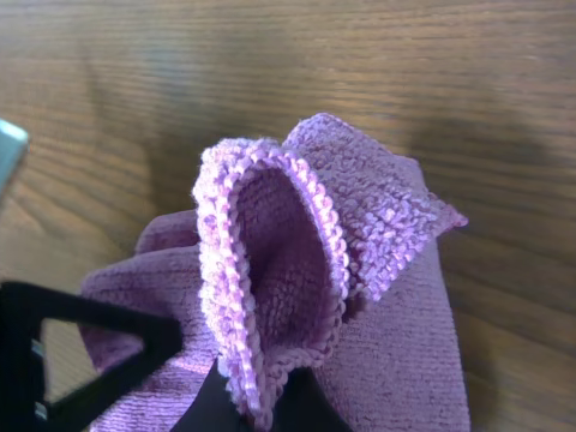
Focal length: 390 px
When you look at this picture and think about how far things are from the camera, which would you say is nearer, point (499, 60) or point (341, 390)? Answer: point (341, 390)
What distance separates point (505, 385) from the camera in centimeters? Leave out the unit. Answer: 15.0
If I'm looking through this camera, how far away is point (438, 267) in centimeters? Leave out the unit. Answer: 16.1
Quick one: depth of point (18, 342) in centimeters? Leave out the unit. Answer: 12.2
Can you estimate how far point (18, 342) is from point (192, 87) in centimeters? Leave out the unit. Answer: 18.0
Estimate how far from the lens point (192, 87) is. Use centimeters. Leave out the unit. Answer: 24.8
